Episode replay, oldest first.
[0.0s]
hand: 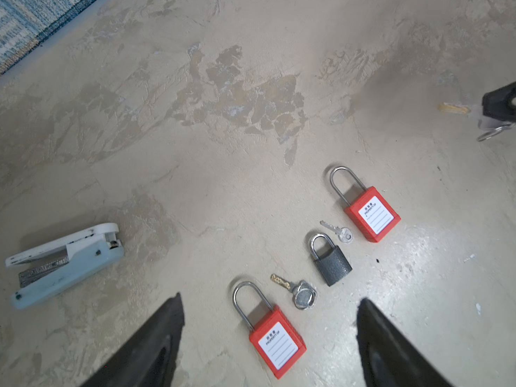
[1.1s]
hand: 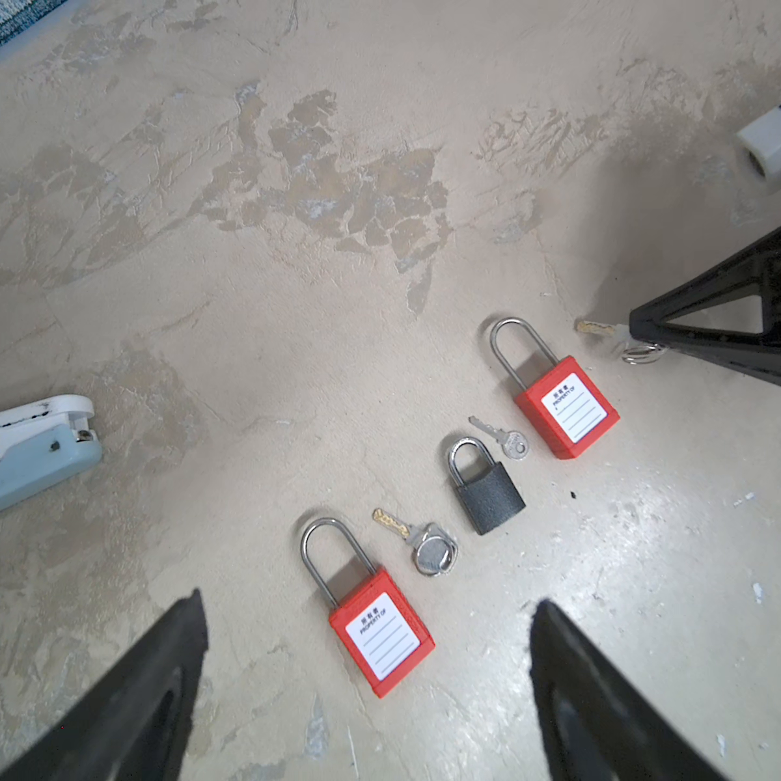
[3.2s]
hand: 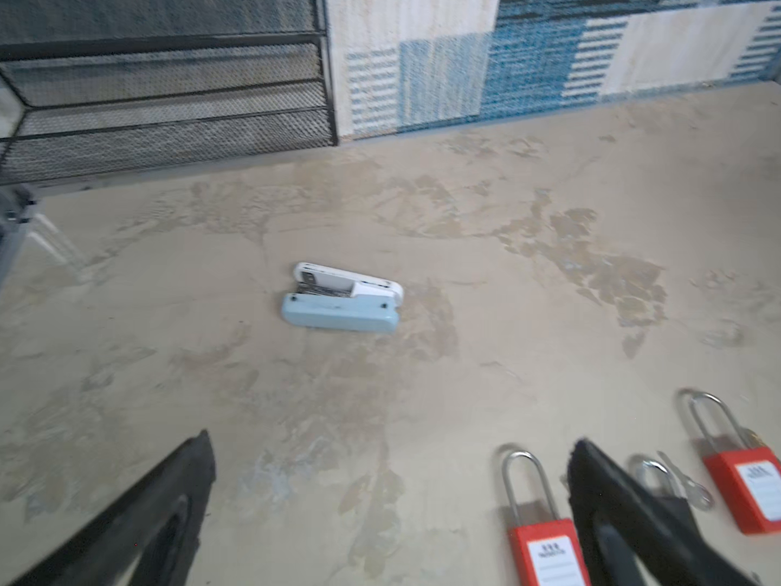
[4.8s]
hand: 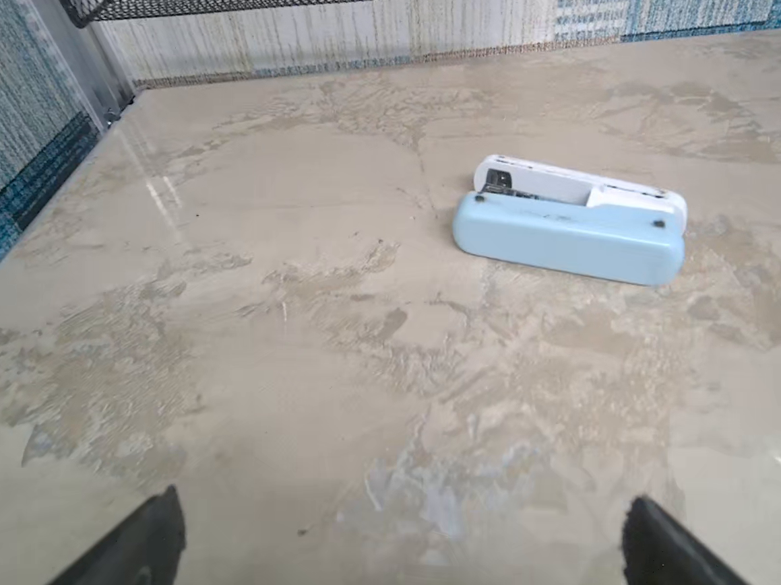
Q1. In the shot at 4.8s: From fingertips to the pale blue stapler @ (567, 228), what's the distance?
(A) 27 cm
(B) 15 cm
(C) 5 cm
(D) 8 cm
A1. B

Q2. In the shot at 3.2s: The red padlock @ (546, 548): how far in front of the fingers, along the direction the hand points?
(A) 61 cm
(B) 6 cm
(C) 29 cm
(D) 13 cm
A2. B

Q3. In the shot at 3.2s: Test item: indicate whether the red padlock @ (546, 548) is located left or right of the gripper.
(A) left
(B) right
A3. B

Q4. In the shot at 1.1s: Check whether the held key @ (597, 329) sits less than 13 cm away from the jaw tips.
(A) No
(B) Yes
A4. A

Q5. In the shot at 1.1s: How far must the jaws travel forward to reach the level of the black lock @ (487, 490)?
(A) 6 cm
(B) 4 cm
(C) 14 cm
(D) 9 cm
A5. C

